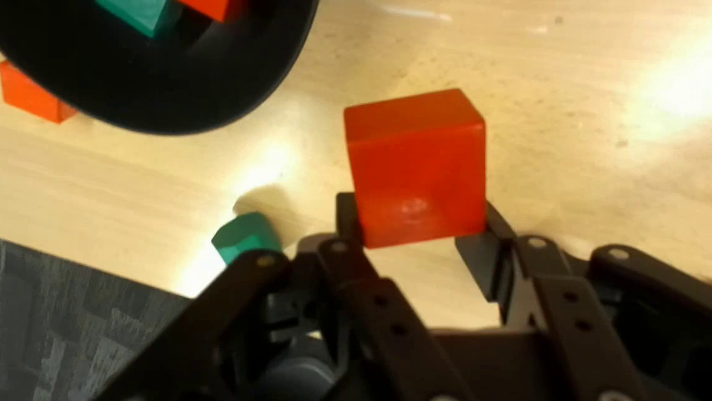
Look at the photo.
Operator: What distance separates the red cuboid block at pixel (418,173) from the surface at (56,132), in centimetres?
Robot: Approximately 29.1cm
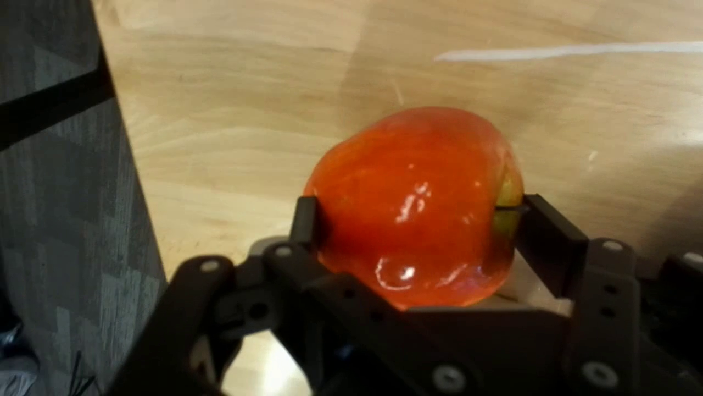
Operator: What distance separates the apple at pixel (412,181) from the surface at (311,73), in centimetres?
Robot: Approximately 8.5cm
